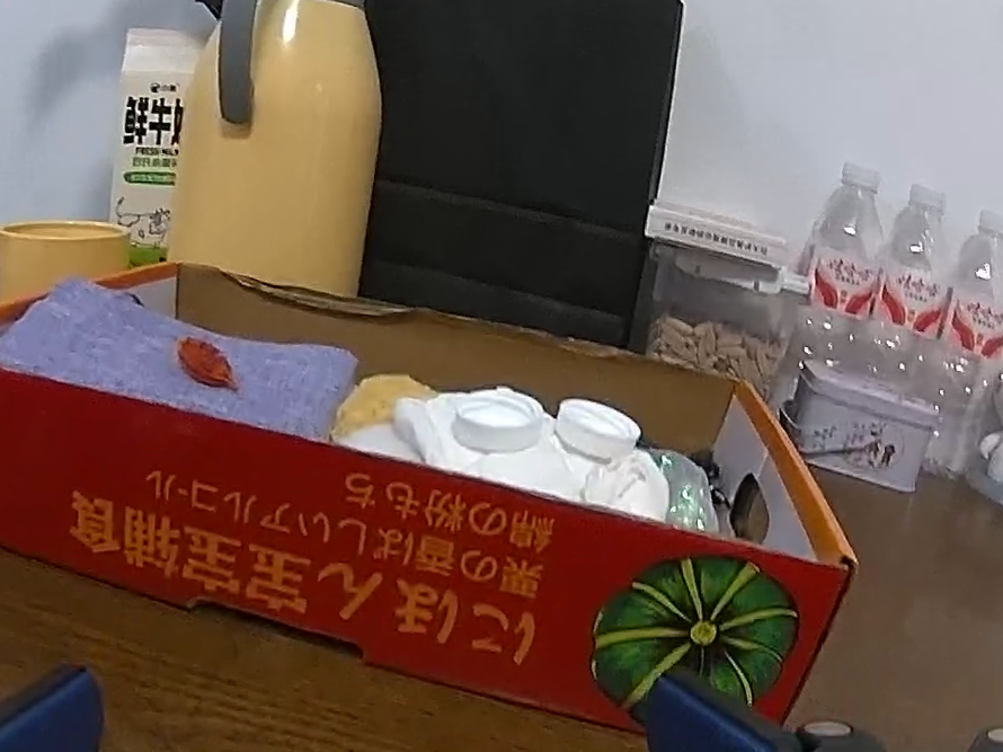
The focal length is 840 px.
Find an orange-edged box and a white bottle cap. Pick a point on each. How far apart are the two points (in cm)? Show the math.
Orange-edged box: at (460, 581), depth: about 23.5 cm
White bottle cap: at (591, 428), depth: about 27.8 cm
Gap across the image: about 6.7 cm
Depth gap = 27.8 - 23.5 = 4.3 cm
Straight-line distance = sqrt(gap across the image^2 + depth gap^2) = sqrt(6.7^2 + 4.3^2) = 8.0 cm
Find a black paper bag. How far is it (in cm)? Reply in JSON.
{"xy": [529, 77], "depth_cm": 56.2}
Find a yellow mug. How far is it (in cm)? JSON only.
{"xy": [34, 255], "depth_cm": 49.0}
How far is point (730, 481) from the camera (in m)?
0.363
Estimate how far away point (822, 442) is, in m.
0.533
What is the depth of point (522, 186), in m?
0.588
